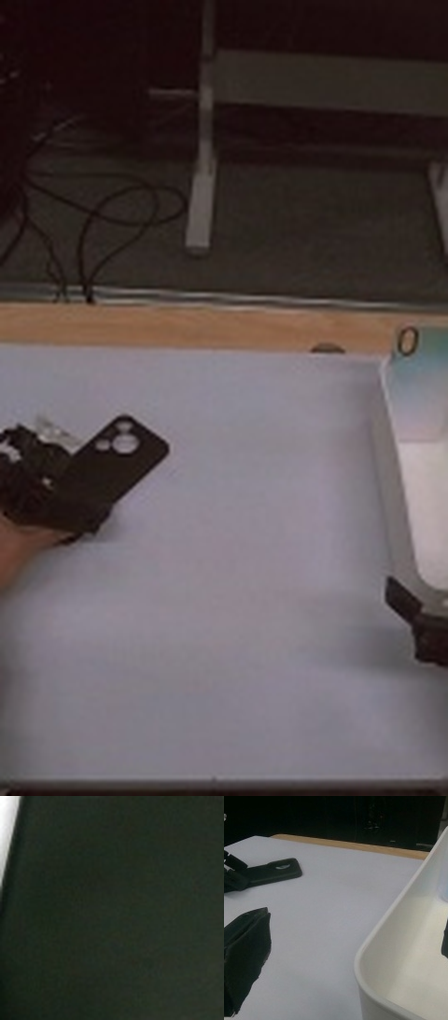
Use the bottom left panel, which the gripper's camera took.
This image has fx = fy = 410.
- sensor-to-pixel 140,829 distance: 10.4 cm
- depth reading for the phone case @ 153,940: 9.4 cm
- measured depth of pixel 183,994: 8.9 cm
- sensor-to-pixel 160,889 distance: 9.8 cm
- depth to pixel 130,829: 10.4 cm
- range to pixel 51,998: 8.9 cm
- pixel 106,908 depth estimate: 9.7 cm
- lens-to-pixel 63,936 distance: 9.4 cm
